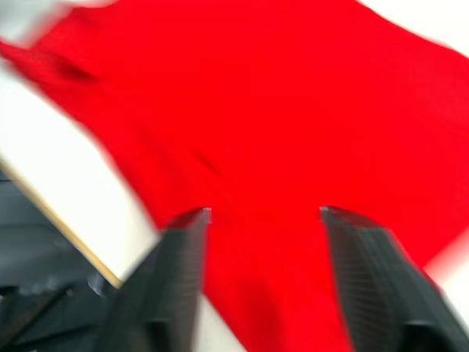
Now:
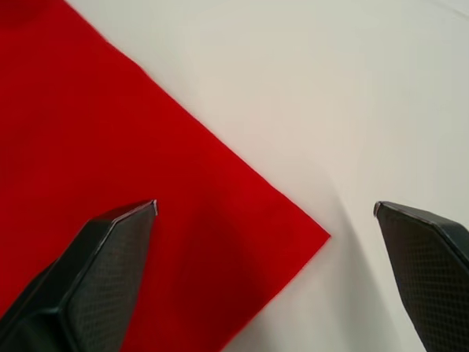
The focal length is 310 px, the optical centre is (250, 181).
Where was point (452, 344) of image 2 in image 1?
on the gripper
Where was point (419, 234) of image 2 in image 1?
on the gripper
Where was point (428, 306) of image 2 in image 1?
on the gripper
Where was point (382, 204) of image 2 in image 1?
on the gripper
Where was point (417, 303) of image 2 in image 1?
on the gripper
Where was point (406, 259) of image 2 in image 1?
on the gripper
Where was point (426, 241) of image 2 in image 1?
on the gripper
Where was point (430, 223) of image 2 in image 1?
on the gripper
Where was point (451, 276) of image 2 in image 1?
on the gripper
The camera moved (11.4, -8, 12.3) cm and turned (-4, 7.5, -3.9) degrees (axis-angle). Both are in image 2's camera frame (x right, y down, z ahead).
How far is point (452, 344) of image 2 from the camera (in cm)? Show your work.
Same point in image 1: it moves with the camera, so can't triangulate
Estimated depth: about 6.2 cm
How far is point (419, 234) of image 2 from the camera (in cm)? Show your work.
Same point in image 1: it moves with the camera, so can't triangulate
Estimated depth: about 7.5 cm
